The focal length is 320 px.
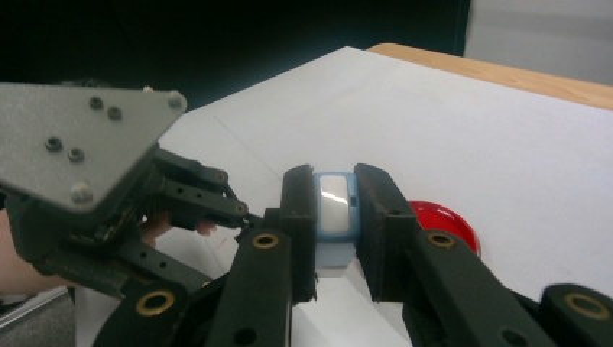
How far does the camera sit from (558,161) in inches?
10.76

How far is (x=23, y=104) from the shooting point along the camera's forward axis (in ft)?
0.343

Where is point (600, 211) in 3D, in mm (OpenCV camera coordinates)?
(215, 28, 228)

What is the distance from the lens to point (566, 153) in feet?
0.915

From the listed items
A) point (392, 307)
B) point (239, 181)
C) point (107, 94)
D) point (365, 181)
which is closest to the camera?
point (365, 181)

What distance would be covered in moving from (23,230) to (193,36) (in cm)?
55.4

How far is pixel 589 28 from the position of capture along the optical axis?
125.6cm

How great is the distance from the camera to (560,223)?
0.226 m

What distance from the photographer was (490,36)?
1.543m

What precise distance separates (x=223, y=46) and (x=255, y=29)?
8.3 cm

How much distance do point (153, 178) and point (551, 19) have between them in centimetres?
175.0

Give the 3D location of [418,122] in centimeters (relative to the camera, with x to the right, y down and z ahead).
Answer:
(12.9, -5.8, 35.9)

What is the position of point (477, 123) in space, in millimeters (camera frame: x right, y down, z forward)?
(185, -53, 337)

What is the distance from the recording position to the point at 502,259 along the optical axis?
8.35 inches

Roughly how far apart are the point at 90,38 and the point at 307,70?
354mm

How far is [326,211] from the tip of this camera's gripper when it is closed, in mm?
24

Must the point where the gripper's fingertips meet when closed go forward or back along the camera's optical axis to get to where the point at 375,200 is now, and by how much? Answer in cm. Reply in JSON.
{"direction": "back", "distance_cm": 3.3}

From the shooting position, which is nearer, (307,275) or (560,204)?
(307,275)

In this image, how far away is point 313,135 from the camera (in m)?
0.377

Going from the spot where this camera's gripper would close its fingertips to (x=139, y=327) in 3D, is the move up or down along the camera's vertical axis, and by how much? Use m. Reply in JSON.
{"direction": "down", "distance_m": 0.019}

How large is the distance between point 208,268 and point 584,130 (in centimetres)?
36.6

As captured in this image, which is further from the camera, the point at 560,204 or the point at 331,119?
the point at 331,119

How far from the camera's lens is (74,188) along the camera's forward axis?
0.313 ft

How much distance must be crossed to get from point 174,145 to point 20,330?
3.656 feet

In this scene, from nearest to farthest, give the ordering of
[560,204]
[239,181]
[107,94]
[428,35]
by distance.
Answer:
[107,94] < [560,204] < [239,181] < [428,35]

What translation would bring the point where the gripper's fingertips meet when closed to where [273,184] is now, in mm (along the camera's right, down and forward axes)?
(-41, 5, 206)

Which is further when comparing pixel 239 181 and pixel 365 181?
pixel 239 181
